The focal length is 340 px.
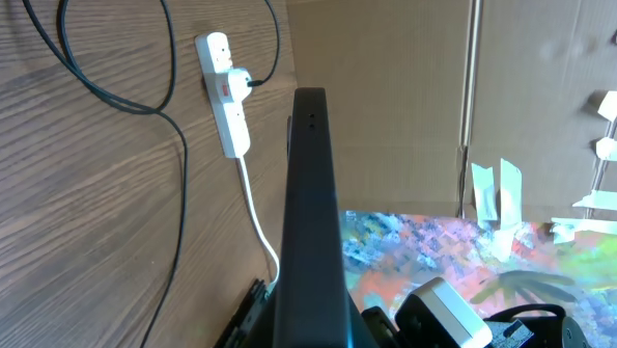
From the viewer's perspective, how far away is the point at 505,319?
0.244 meters

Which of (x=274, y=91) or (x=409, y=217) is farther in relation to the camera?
(x=409, y=217)

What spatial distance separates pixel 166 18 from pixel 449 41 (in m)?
0.616

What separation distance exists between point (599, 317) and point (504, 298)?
0.254 m

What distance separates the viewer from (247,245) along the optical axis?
2.261 ft

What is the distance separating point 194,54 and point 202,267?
1.111 ft

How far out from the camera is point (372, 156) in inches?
37.68

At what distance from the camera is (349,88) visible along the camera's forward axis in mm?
898

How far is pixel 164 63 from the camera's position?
464 millimetres

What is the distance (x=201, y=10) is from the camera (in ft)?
1.770

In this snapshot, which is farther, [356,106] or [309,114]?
[356,106]

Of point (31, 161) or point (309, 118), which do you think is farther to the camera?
point (31, 161)

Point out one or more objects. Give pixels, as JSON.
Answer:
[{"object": "plug", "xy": [250, 81]}]

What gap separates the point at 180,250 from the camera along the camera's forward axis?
50.4 cm

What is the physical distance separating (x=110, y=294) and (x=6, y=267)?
0.386ft

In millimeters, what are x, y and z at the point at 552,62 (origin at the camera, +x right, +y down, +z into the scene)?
(539, -246, 729)

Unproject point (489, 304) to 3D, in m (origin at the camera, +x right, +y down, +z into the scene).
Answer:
(0.577, 0.415, 1.048)

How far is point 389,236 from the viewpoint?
1.069 m
